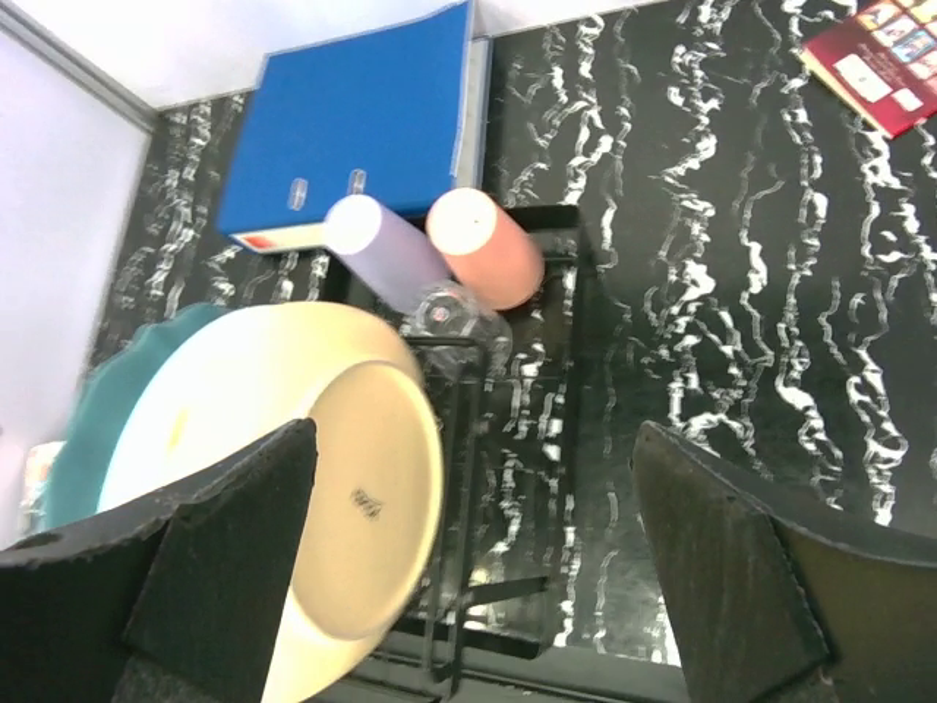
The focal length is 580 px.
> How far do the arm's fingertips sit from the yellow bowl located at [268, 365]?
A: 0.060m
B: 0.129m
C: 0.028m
B
